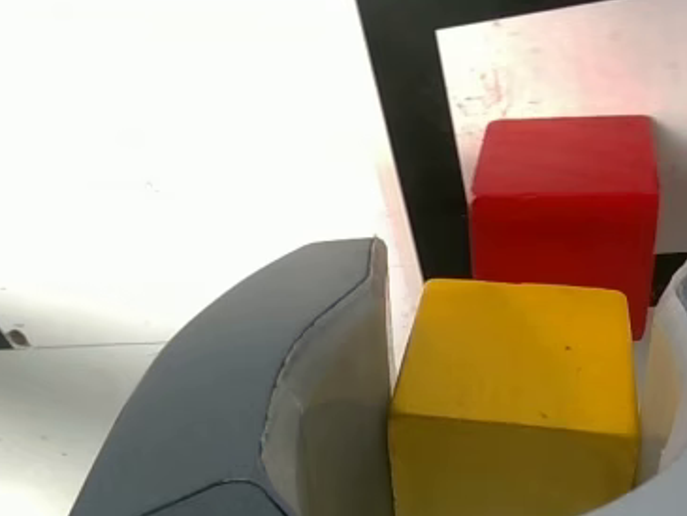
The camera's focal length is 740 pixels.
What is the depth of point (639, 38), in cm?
17.0
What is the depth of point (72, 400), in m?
0.30
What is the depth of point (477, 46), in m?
0.18
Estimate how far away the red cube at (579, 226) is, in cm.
15.5
